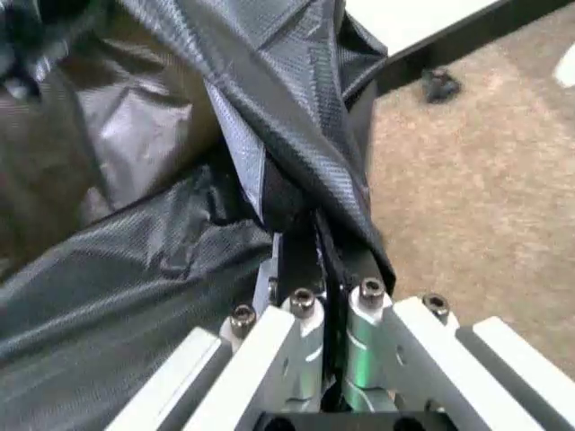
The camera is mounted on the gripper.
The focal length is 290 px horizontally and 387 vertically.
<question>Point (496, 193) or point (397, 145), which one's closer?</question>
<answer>point (496, 193)</answer>
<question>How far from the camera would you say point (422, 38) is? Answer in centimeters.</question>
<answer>about 44.5cm</answer>
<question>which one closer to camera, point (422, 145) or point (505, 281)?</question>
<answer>point (505, 281)</answer>
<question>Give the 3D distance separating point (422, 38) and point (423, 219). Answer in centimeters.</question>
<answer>about 21.9cm</answer>
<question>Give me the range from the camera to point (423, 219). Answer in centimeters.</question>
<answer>about 39.0cm</answer>
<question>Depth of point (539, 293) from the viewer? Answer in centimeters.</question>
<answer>about 31.4cm</answer>
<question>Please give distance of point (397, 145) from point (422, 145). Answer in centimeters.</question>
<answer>about 3.6cm</answer>
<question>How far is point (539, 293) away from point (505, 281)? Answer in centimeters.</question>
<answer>about 3.1cm</answer>
